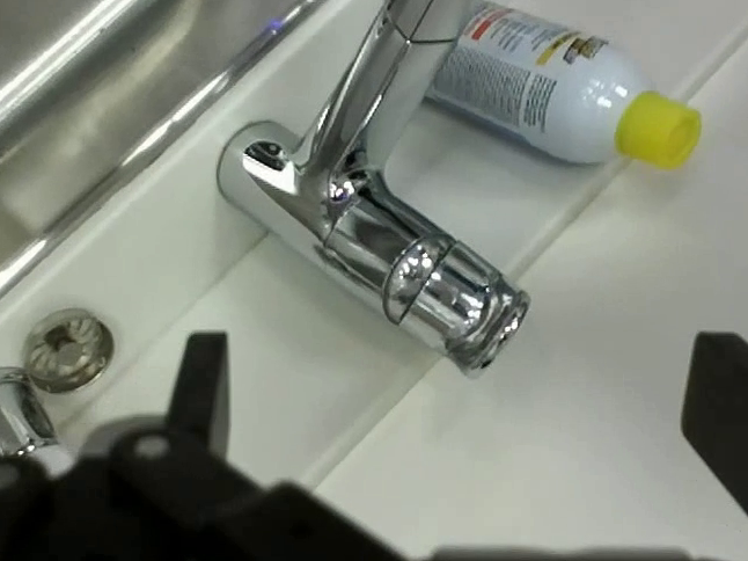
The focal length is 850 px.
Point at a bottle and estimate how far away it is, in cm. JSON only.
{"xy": [534, 77], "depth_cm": 45.5}
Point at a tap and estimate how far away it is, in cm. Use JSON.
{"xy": [302, 181], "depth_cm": 45.9}
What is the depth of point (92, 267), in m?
0.495
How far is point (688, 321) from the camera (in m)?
0.428
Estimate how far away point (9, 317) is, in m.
0.478
